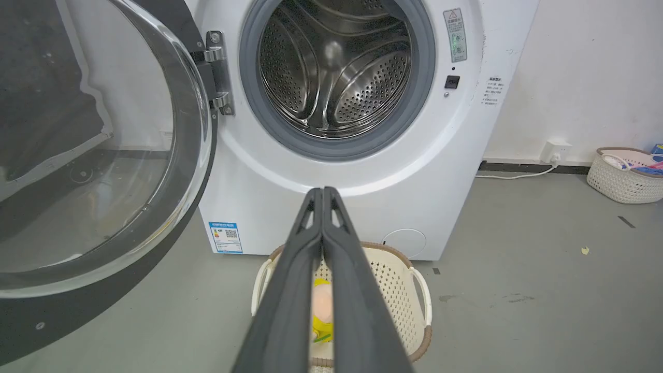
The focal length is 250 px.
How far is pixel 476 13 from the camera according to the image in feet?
1.218

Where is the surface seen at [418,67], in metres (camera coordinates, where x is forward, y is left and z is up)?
(0.428, -0.156, 0.196)

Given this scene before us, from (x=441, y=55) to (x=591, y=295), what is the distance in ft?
2.417

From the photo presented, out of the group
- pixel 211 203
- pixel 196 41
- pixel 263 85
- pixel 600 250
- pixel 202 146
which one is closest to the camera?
pixel 202 146

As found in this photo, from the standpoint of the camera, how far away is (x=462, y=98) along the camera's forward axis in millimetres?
451

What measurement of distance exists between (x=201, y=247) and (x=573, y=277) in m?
1.044

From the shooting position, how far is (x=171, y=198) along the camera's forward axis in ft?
1.079

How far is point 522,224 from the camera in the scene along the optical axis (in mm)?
836

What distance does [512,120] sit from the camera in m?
0.995

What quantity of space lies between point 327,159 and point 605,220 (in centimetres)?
106.6

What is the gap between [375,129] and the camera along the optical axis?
503mm

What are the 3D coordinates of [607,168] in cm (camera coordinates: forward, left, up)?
(94.6, -112.5, 5.0)

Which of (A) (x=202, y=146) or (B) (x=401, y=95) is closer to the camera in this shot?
(A) (x=202, y=146)

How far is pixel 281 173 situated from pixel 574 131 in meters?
1.245

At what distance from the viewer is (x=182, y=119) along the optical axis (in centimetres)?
32.6

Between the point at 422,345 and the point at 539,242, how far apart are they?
658 millimetres

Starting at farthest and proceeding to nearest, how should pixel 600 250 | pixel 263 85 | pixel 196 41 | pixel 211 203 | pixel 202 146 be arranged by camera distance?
pixel 600 250, pixel 211 203, pixel 263 85, pixel 196 41, pixel 202 146

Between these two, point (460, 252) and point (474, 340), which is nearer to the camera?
point (474, 340)

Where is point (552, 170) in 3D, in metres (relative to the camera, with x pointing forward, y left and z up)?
(1.111, -1.032, 0.047)

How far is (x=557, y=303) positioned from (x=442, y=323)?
316 mm

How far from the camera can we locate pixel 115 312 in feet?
1.830

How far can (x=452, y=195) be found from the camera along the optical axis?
0.546 m

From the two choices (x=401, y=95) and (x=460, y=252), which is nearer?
(x=401, y=95)
